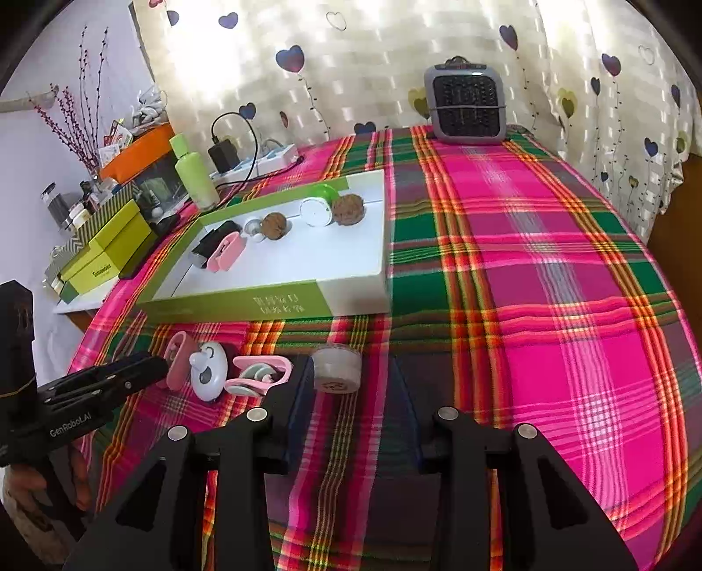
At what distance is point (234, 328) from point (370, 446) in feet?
0.449

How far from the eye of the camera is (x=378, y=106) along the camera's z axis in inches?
18.29

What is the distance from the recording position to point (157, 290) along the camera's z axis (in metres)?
0.236

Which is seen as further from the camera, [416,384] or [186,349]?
[186,349]

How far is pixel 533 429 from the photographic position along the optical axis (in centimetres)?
6.2

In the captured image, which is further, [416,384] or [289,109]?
[289,109]

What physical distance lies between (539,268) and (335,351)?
0.496ft

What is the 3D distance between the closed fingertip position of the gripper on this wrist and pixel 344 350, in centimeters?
1.1

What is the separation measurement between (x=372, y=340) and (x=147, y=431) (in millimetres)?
192

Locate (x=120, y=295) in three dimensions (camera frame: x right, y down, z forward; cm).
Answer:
(-37.0, 0.1, 32.2)

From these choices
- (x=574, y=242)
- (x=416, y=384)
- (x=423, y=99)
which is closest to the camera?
(x=416, y=384)

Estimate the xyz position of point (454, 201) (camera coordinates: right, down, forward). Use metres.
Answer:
(0.102, -0.090, 0.236)

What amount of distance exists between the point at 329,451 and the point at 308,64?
612 millimetres

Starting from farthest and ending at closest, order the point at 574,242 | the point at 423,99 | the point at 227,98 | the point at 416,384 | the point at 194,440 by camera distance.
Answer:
the point at 227,98, the point at 423,99, the point at 574,242, the point at 416,384, the point at 194,440

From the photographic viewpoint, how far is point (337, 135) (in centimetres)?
51.8

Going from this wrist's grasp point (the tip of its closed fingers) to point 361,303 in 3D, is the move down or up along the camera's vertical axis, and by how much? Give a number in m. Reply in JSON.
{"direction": "up", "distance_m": 0.031}

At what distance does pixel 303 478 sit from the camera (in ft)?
0.369

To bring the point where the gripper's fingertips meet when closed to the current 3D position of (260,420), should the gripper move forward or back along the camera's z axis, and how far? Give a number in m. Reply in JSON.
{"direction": "back", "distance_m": 0.056}

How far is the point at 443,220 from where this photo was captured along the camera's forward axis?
0.219 meters

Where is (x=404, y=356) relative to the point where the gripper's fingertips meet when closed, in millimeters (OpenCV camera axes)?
(30, -2, 17)

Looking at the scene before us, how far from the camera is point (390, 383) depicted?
0.454ft

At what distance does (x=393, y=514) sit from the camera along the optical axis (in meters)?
0.091

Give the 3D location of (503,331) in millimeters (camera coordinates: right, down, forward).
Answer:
(89, 21, 137)

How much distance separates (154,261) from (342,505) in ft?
1.399

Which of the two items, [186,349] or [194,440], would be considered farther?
[186,349]

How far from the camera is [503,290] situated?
15.6 cm

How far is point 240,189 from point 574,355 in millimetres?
513
